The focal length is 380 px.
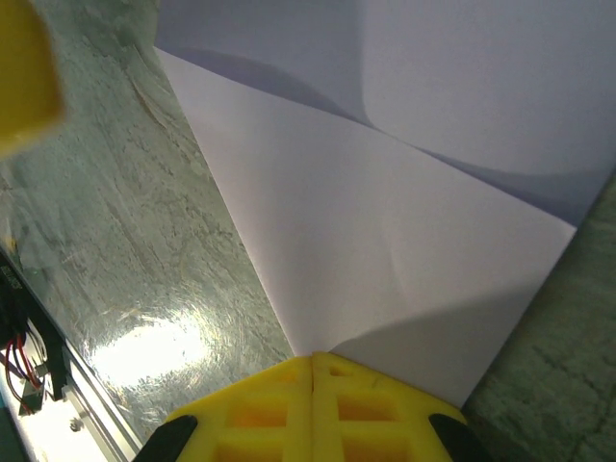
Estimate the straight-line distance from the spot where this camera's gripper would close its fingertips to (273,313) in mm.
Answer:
19

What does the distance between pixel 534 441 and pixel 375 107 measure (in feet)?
0.210

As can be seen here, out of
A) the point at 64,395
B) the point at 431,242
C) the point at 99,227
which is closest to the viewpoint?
the point at 431,242

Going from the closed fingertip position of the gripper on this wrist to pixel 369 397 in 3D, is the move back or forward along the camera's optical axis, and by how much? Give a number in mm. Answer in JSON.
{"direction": "back", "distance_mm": 22}

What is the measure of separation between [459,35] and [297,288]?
6.2 centimetres

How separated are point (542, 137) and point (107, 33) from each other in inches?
5.44

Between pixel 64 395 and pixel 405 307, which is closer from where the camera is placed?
pixel 405 307

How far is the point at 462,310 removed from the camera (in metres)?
0.066

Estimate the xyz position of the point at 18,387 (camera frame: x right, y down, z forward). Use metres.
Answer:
(-0.266, 0.143, 0.341)

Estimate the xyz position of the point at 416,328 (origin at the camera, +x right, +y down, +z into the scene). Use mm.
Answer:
(21, 19, 73)

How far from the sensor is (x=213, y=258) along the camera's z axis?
0.116 meters

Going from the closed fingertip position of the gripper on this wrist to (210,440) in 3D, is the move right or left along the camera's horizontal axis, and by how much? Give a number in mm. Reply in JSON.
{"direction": "left", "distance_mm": 16}

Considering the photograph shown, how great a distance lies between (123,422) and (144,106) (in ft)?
0.639

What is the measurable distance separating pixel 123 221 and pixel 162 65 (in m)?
0.071

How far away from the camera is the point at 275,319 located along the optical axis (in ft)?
0.336

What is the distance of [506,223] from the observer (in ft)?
0.190

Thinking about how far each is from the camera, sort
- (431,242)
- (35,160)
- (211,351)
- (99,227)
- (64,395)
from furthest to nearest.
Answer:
(64,395), (35,160), (99,227), (211,351), (431,242)

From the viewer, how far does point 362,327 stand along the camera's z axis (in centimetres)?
8.1

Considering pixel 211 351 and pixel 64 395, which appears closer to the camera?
pixel 211 351

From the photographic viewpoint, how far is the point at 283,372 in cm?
8.1

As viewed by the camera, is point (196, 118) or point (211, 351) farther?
point (211, 351)

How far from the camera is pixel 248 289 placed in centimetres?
10.7

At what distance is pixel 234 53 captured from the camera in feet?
0.289

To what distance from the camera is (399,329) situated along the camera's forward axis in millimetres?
75

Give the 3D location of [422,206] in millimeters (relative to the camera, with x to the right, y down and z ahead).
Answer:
(20, -4, 66)

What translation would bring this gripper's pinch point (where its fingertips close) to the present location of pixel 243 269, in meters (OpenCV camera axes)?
(-0.020, -0.025, 0.014)

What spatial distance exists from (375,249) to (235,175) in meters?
0.044
